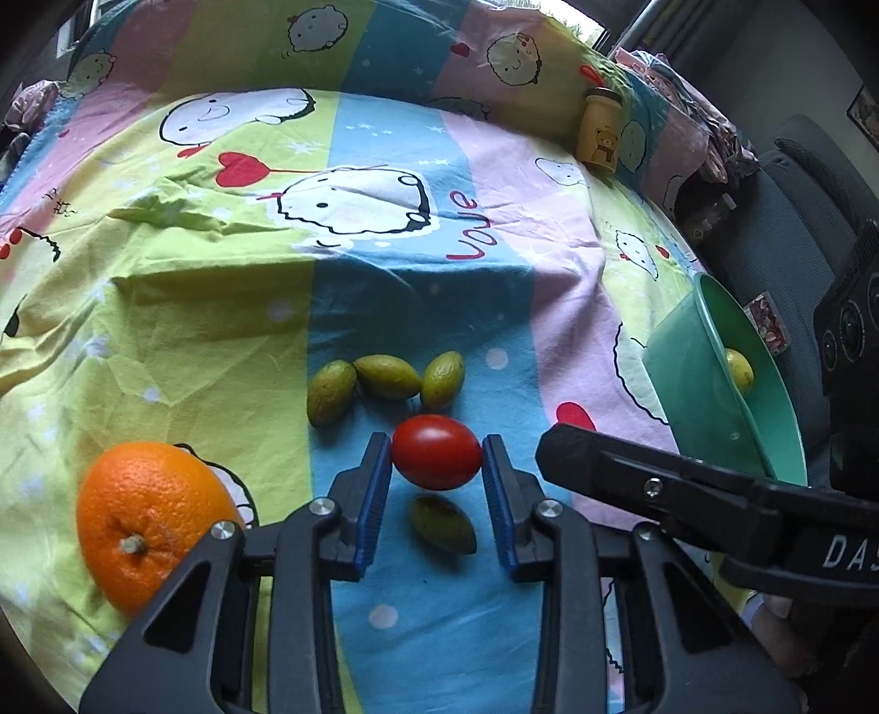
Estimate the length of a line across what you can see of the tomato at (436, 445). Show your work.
Physical size ~ 2.7 cm
Edges: (436, 414), (436, 490)
Size in the image = 490 - 414 = 76 px
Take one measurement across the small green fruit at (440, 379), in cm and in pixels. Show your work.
Physical size ~ 1.8 cm
Edges: (424, 375), (462, 385)
Size in the image = sqrt((462 - 424)**2 + (385 - 375)**2) = 39 px
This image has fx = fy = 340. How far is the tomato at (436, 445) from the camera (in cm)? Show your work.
Depth = focal length * physical size / size in the image = 340 * 2.7 / 76 = 12.1 cm
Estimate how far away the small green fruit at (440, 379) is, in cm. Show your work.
Depth = focal length * physical size / size in the image = 340 * 1.8 / 39 = 15.7 cm
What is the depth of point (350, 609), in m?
0.10
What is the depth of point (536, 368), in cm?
17.9
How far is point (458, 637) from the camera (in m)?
0.10
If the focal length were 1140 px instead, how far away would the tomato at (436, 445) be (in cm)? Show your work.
Depth = focal length * physical size / size in the image = 1140 * 2.7 / 76 = 40.5 cm
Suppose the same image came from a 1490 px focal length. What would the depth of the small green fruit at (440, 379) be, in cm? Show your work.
Depth = focal length * physical size / size in the image = 1490 * 1.8 / 39 = 68.8 cm
